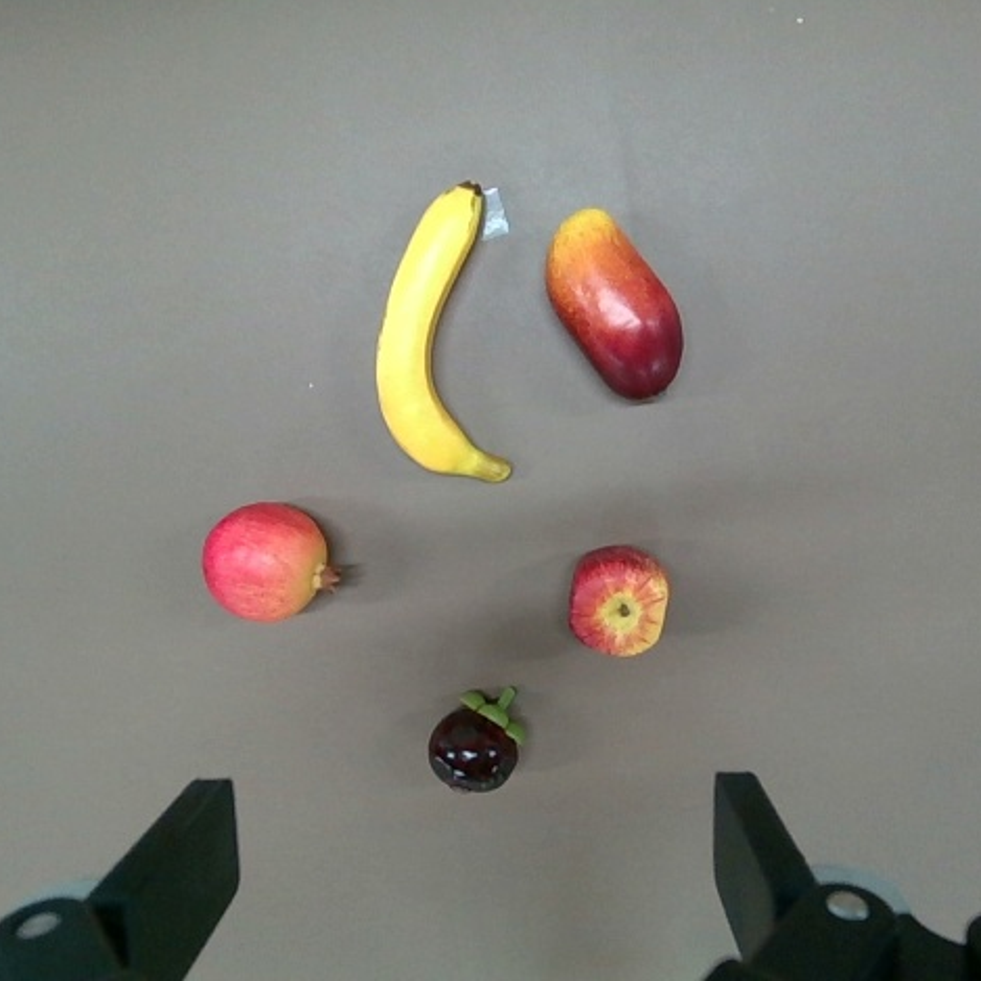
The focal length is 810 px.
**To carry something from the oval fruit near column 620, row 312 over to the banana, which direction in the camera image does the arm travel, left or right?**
left

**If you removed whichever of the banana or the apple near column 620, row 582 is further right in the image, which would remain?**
the banana

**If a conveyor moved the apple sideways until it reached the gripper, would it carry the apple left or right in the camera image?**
left

